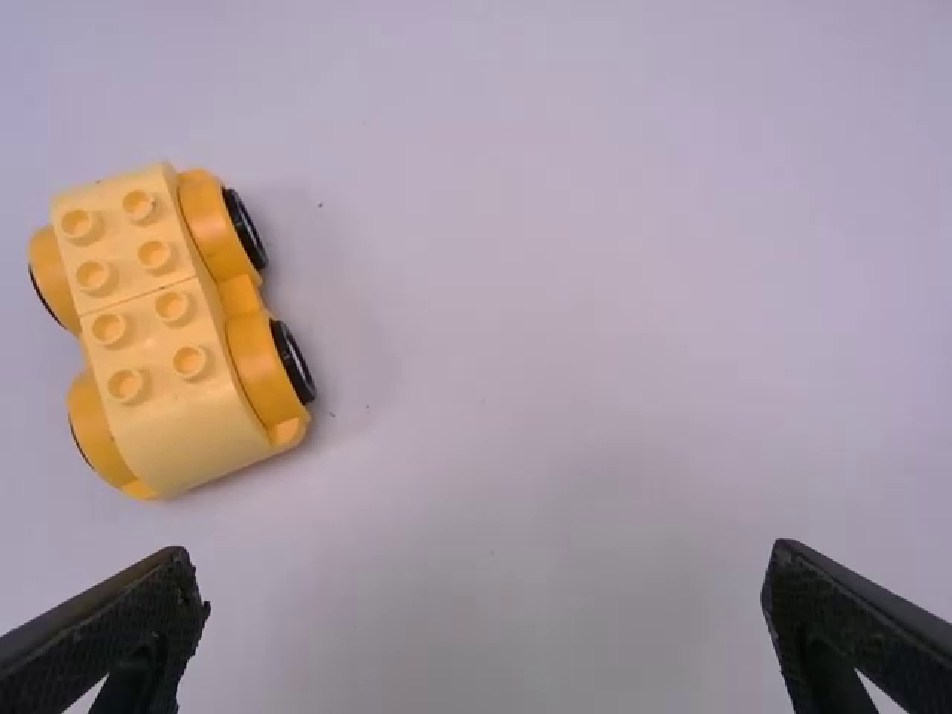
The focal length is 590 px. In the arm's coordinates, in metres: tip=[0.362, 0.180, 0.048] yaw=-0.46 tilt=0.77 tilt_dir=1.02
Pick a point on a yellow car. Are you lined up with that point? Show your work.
Yellow car: pixel (171, 336)
Spot straight below the gripper: (460, 565)
Gap right in the picture ≈ -0.076 m
Gap up in the picture ≈ 0.056 m
Picture right, in the arm's axes = (cos(yaw), sin(yaw)) = (cos(-0.46), sin(-0.46)) = (0.896, -0.444)
Picture up, in the arm's axes = (-sin(yaw), cos(yaw)) = (0.444, 0.896)
Move = gap right × picture right + gap up × picture up = -0.076 × (0.896, -0.444) + 0.056 × (0.444, 0.896) = (-0.043, 0.084) m
Goal = tip + move = (0.362, 0.180) + (-0.043, 0.084) = (0.319, 0.264) m
Distance to move = √((-0.043)² + 0.084²) = 0.094 m
Lined up (within 0.02 m)? 0.094 ≥ 0.02, so no
